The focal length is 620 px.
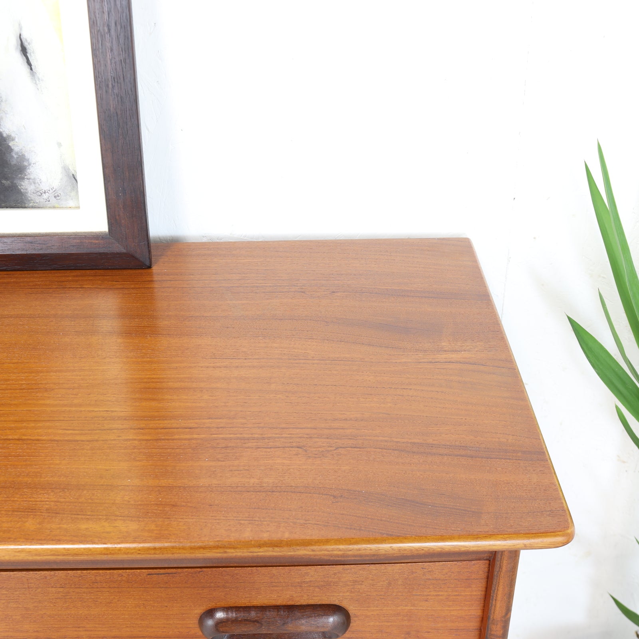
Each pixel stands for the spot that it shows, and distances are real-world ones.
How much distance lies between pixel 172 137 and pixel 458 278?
0.45m

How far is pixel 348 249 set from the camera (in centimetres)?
90

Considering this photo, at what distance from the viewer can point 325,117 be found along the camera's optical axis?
879 millimetres

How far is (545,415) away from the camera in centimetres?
110

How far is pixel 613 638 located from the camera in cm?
130

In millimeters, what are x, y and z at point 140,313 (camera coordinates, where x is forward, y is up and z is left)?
(749, 7, 214)

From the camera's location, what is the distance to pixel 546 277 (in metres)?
1.00

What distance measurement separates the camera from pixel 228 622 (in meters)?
0.53

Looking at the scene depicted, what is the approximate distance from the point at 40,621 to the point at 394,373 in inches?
15.3

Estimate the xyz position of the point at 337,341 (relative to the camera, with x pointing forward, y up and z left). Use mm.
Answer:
(696, -25, -20)

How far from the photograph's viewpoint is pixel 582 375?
1068 mm

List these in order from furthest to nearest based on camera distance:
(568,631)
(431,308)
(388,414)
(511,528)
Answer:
(568,631)
(431,308)
(388,414)
(511,528)

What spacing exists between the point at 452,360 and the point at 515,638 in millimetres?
949

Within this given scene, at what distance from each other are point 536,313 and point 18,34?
839mm

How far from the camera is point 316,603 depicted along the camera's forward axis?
54cm

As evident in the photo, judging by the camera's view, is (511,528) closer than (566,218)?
Yes

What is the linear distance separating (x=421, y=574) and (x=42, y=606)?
1.04ft

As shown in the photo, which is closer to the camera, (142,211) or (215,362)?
(215,362)

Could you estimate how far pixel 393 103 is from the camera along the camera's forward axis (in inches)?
34.4

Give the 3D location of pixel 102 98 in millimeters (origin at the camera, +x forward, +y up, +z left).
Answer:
(758, 268, 263)

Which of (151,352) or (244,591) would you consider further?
(151,352)

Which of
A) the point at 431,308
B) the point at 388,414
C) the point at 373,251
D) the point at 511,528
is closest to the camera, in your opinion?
the point at 511,528

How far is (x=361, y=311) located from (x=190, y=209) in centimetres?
35
